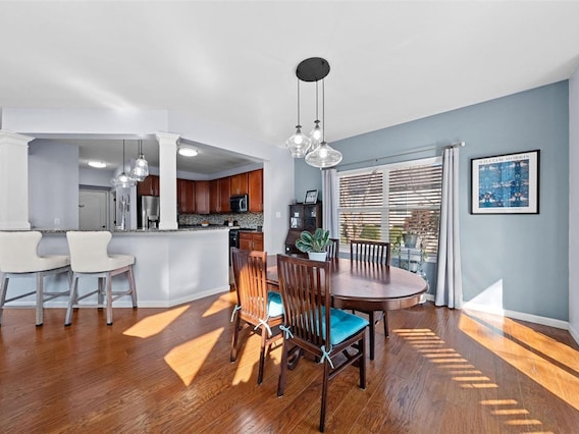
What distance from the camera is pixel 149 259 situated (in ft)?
9.80

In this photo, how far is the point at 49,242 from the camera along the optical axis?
286 cm

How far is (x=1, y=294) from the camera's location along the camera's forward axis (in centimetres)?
238

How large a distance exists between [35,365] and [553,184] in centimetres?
473

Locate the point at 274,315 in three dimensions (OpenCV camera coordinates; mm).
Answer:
(-110, 697, 1785)

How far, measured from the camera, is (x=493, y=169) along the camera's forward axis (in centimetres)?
291

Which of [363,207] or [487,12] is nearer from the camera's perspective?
[487,12]

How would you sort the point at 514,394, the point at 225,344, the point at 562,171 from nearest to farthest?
the point at 514,394 < the point at 225,344 < the point at 562,171

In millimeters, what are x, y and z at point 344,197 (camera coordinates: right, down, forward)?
(910, -334, 4333)

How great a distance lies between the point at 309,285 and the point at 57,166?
491 cm

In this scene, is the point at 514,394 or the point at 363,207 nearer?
the point at 514,394

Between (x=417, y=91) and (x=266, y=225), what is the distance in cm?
294

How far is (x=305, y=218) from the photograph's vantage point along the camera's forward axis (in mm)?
4518

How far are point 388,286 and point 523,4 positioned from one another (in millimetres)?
1966

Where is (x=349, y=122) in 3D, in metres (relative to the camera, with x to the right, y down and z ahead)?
(0.81, -1.30, 3.54)

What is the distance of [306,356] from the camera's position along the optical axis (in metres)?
1.99

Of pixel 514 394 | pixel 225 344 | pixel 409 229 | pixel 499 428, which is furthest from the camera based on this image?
pixel 409 229

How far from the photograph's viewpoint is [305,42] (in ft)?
6.23

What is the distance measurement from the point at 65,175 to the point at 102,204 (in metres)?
2.97

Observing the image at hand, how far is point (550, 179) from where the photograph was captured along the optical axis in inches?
103

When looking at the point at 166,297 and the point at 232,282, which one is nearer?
the point at 166,297

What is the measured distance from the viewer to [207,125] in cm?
339

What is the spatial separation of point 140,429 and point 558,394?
2.46 m
